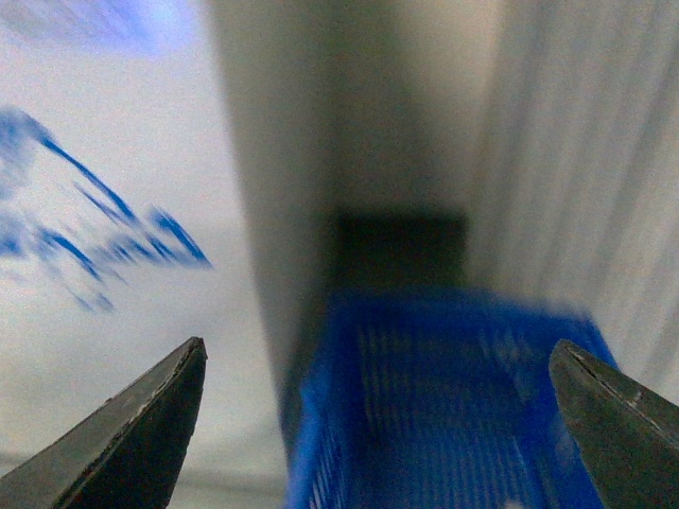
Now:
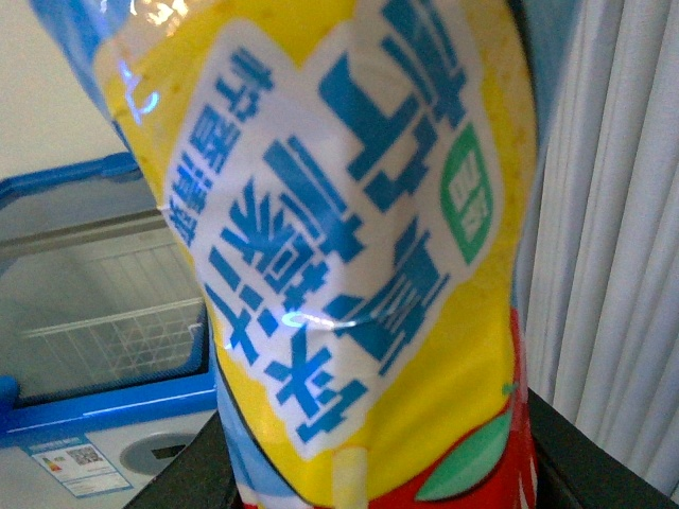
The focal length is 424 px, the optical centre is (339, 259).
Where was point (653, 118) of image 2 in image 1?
out of view
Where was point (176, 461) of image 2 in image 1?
on the gripper
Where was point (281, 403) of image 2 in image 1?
moved
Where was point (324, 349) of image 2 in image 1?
out of view
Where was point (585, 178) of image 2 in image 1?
out of view
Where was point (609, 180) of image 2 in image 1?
out of view
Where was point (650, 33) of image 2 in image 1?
out of view
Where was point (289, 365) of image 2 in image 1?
moved
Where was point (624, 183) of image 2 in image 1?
out of view
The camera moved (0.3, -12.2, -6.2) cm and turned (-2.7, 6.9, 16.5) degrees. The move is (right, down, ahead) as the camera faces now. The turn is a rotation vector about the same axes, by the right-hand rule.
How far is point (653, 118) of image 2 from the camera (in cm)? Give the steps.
In image 1: out of view, so can't triangulate
Depth by eye ≈ 32.6 cm
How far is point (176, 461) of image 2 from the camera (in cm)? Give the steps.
In image 1: it moves with the camera, so can't triangulate
Depth by eye ≈ 6.4 cm
